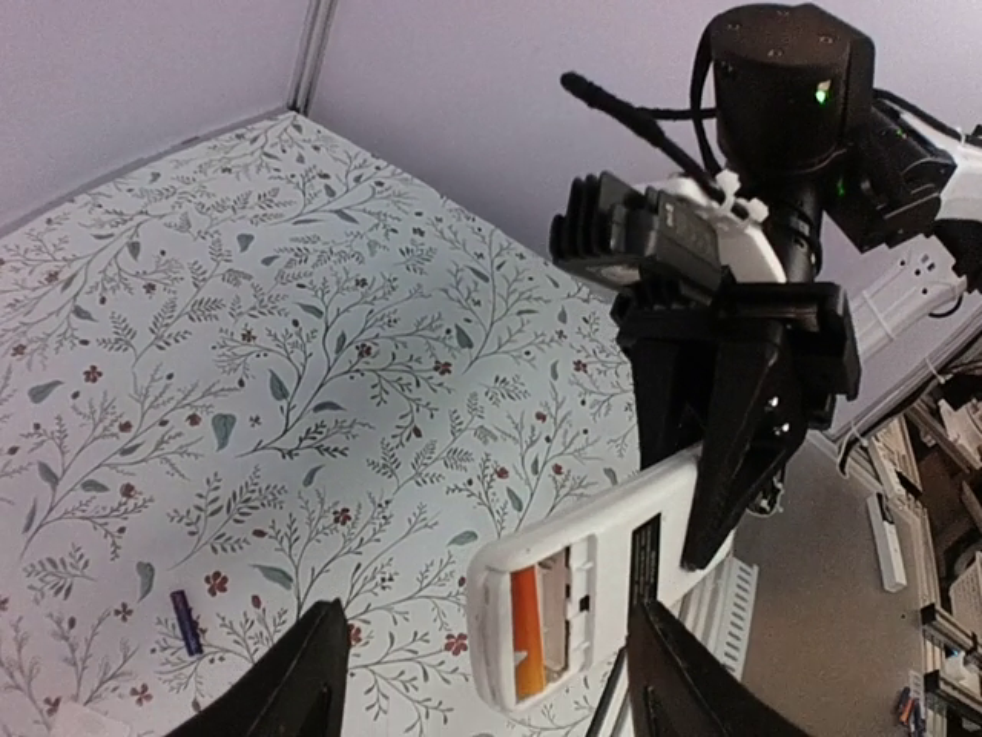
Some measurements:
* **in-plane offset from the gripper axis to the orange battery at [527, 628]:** 1.0 cm right, 2.5 cm down
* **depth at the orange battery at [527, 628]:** 12.0 cm
